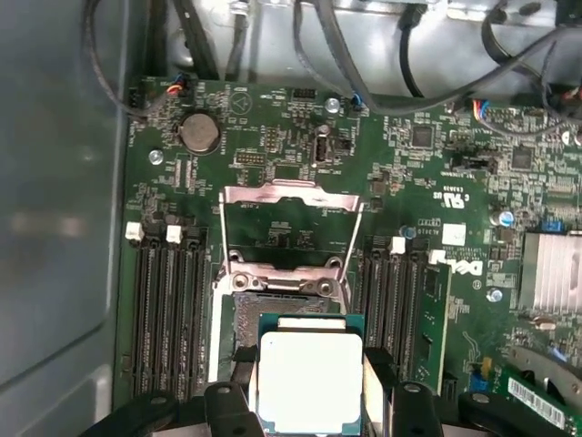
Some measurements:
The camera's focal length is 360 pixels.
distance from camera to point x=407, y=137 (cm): 20.3
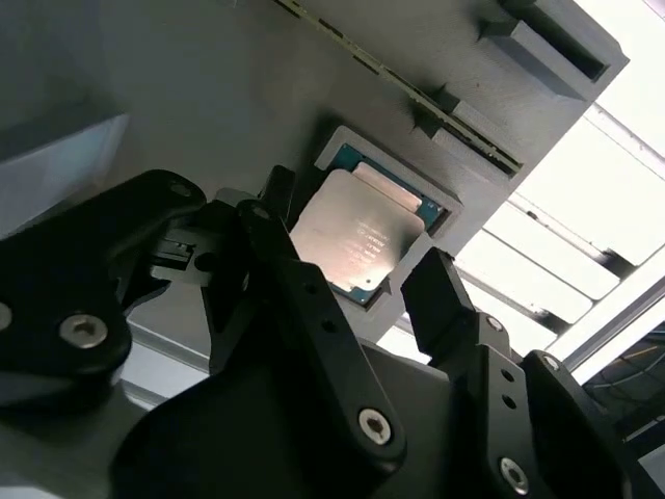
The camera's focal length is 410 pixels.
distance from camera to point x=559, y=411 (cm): 9.4
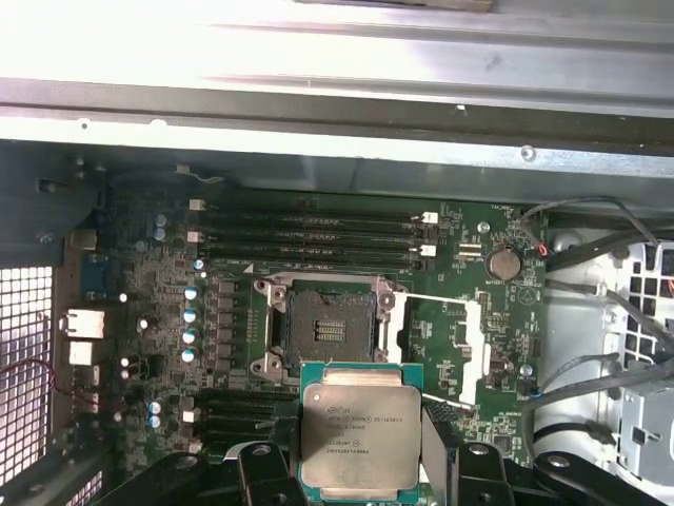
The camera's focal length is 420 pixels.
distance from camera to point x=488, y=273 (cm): 28.3
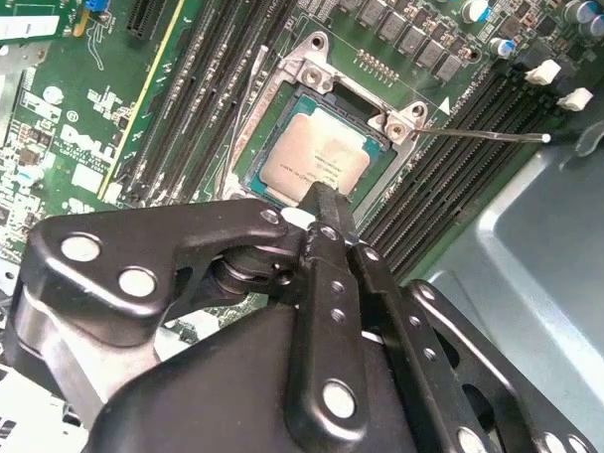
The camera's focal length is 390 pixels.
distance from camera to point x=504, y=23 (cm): 16.9
